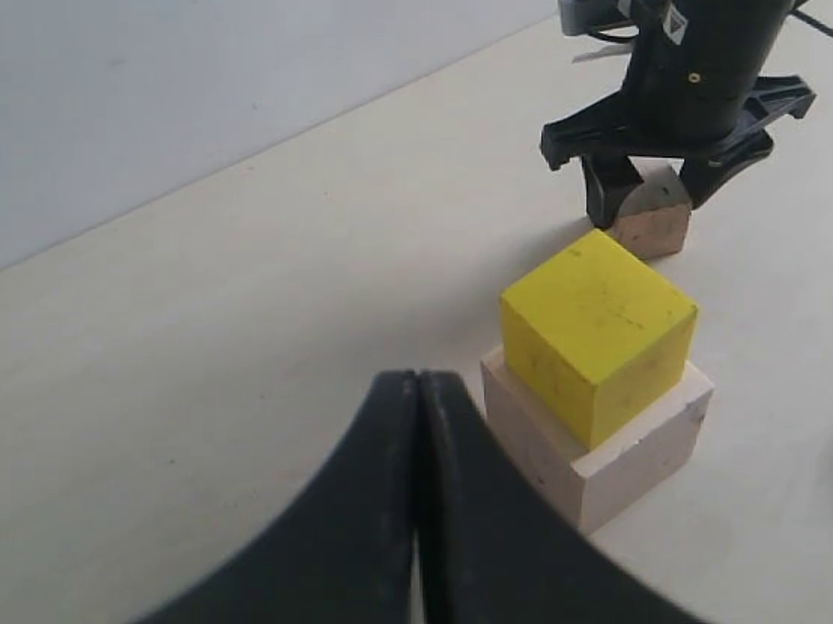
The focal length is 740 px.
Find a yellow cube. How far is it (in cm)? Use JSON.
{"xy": [597, 330], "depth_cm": 30.9}
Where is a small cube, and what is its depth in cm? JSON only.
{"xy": [588, 484], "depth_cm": 33.4}
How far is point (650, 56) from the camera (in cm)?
38.5
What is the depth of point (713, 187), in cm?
46.0
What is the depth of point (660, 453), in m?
0.367
